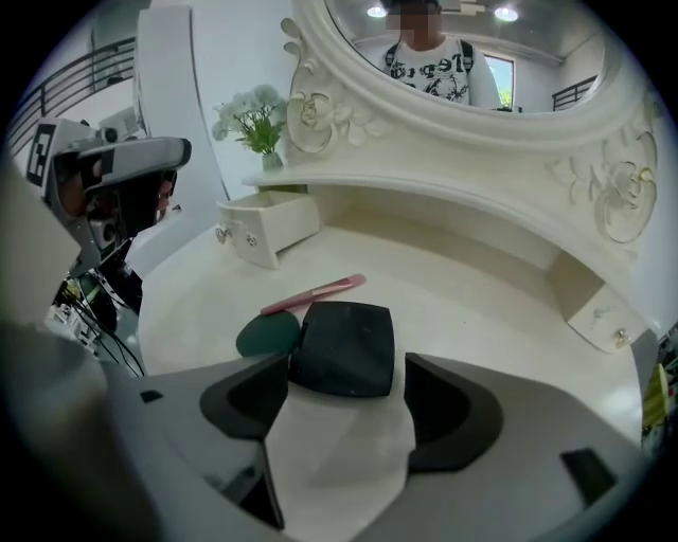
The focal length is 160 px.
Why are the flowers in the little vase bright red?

They aren't red; the flowers are whitish.

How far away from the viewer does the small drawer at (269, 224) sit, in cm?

Maybe 16.8 cm.

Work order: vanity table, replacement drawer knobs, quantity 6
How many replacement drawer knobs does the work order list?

6 knobs

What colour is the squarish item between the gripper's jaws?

Black

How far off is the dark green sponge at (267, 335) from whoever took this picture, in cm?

12.4 cm.

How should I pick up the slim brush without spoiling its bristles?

Hold it by the handle.

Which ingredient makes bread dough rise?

Yeast

